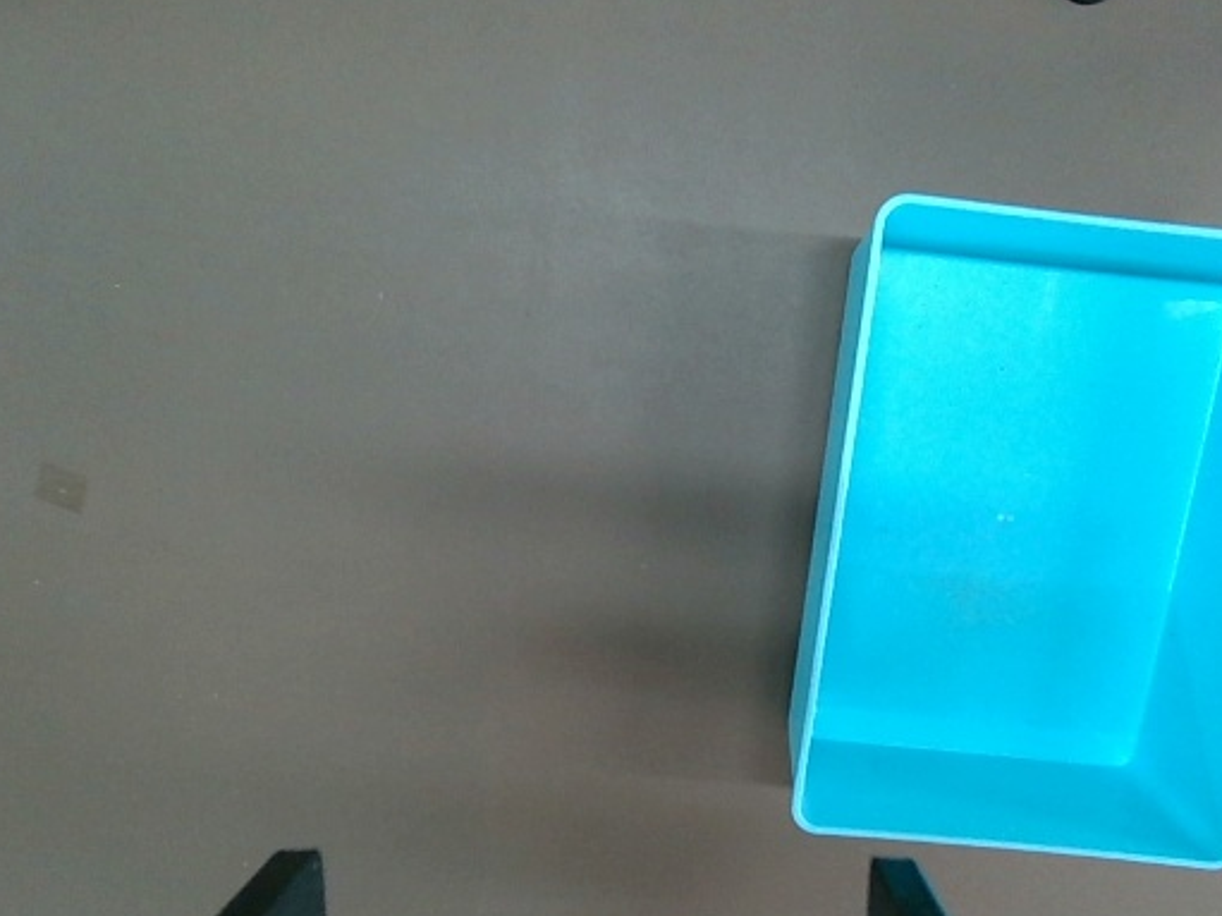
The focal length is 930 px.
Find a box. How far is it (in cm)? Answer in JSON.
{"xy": [1007, 541], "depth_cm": 55.2}
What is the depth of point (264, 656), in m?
0.571
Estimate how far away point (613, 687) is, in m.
0.574
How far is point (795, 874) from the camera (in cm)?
59.9
